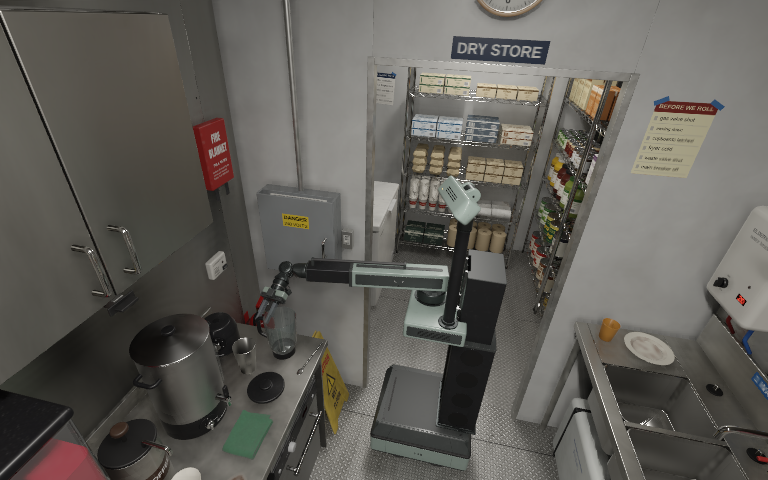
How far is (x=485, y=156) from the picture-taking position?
12.557 feet

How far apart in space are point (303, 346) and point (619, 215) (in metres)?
1.546

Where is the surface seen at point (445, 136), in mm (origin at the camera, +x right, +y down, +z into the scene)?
(563, -947, 3418)

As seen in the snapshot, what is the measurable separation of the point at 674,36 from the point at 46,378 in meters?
2.321

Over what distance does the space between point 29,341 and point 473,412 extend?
1865mm

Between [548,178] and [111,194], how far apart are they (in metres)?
3.600

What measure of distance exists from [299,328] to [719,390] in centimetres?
217.4

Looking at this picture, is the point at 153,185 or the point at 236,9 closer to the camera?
the point at 153,185

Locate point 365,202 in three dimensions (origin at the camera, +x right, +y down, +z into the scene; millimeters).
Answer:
(-93, -189, 1886)

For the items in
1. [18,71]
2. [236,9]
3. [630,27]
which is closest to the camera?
[18,71]

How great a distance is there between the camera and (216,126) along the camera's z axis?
5.426 ft

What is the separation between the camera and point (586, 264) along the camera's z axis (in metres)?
1.807

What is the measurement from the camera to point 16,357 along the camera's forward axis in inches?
27.78

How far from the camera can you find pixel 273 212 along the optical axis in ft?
6.187

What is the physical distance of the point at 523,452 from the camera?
2.265 meters

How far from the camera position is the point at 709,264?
168.2cm

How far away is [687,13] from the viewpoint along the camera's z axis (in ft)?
4.174

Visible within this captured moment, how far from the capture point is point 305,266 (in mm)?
1770

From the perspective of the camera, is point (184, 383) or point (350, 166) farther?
point (350, 166)

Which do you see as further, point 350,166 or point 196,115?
point 350,166

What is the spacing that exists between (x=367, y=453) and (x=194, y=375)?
140.0 cm

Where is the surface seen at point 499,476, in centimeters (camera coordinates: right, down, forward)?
(66.2, 135.5, 214.0)

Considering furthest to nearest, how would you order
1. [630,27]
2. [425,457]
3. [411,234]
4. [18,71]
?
[411,234] > [425,457] > [630,27] > [18,71]
